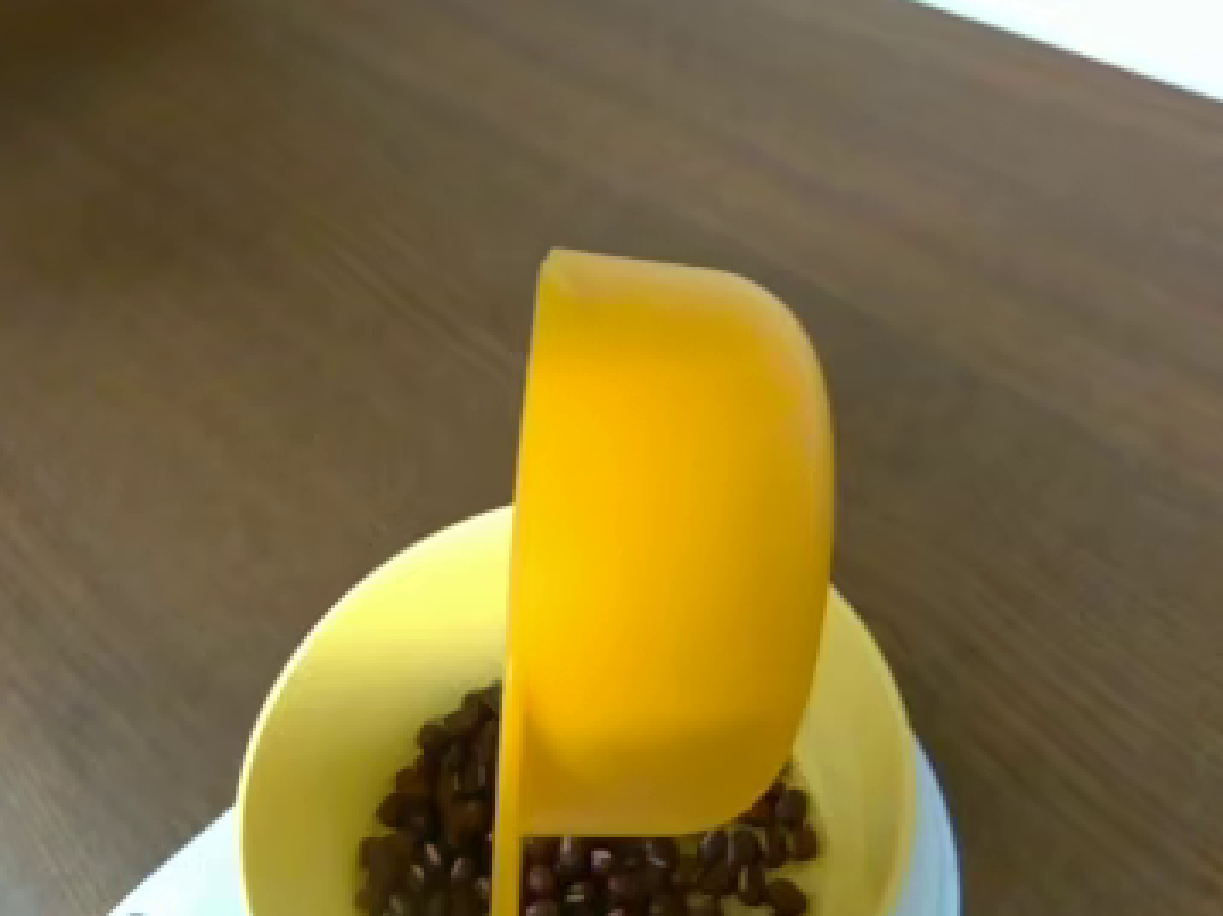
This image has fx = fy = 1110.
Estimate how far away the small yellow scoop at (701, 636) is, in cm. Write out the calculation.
Real size ≈ 2.8 cm
Edge pixels: (510, 623), (817, 644)
Size in the image = √((817 − 510)² + (644 − 623)²) = 308 px
Depth = focal length × real size / size in the image = 1110 × 2.8 / 308 = 10.1 cm
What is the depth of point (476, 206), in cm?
42.8
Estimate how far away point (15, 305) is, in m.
0.454
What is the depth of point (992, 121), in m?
0.395
